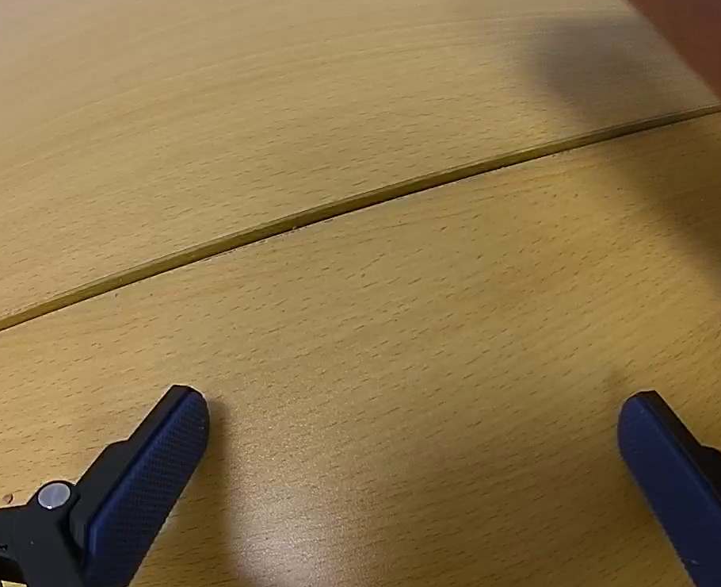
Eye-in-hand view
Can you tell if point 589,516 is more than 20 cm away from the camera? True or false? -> False
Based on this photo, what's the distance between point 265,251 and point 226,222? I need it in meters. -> 0.022 m
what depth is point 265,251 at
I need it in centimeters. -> 15.9 cm
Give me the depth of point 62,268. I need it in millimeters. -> 164 mm
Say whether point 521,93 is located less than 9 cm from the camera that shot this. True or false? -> False
